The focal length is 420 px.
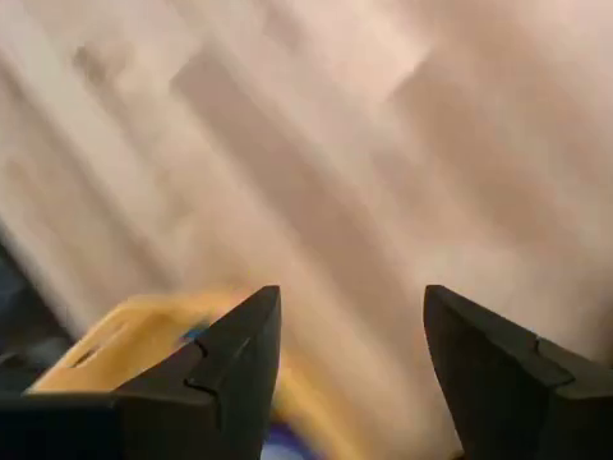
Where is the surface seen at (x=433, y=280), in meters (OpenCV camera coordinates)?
(0.076, 0.030, 0.243)

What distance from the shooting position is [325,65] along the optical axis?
0.803ft

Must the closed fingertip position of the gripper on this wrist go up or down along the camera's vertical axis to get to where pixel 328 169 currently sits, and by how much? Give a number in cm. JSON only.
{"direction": "up", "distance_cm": 5.6}

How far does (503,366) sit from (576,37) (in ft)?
0.692

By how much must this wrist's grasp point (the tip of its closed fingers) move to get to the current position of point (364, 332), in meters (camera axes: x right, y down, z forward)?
(0.023, 0.046, 0.151)

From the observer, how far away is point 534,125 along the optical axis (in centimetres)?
21.6

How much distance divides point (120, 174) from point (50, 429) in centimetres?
28.9

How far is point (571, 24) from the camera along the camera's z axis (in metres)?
0.205

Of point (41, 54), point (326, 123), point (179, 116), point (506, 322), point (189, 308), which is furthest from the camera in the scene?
point (41, 54)

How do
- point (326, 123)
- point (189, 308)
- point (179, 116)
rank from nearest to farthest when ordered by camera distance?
point (189, 308)
point (326, 123)
point (179, 116)

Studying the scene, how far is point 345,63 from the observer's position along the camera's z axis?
0.241 meters

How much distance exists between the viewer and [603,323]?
0.717ft

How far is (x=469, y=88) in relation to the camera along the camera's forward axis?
0.732 ft

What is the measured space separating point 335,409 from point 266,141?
0.179 m

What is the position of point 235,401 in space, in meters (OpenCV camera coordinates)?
(-0.012, 0.028, 0.067)

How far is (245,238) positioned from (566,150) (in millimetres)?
194

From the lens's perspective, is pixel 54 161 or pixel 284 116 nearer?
pixel 284 116

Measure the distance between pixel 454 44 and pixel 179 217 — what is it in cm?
20.4

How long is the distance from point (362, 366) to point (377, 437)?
0.049m

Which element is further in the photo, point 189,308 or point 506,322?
point 189,308

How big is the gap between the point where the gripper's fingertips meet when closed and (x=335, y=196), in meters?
0.150

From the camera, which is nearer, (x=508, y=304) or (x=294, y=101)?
(x=508, y=304)

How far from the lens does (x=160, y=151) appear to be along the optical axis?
0.938 ft

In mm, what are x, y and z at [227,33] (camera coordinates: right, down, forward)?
(-49, -123, 260)

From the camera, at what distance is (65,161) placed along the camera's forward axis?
311 mm

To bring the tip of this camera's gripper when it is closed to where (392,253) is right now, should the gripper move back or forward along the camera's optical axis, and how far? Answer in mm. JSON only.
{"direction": "forward", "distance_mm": 139}

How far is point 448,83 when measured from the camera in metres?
0.226
